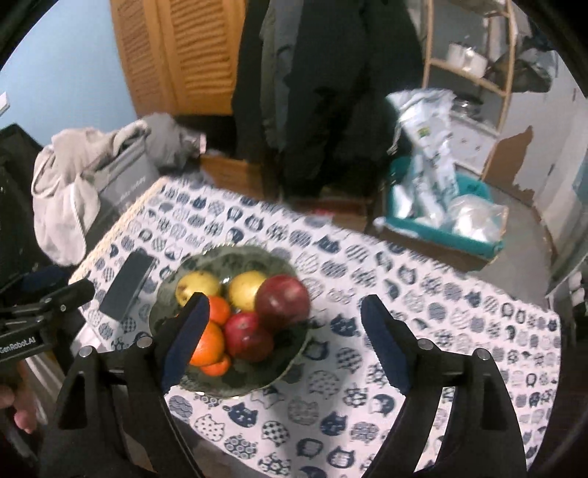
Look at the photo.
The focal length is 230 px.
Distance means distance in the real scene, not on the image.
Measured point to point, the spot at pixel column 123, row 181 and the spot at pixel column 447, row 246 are 85.3 cm apart.
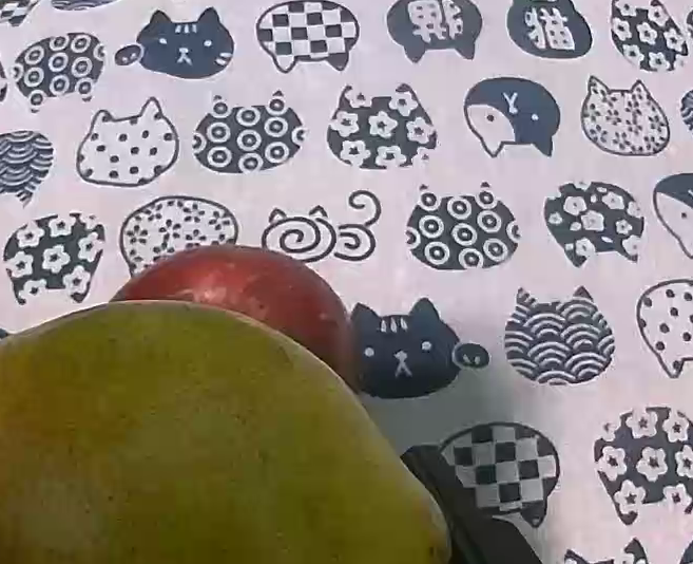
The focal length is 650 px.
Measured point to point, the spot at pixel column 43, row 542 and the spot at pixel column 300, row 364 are 4.3 cm apart.
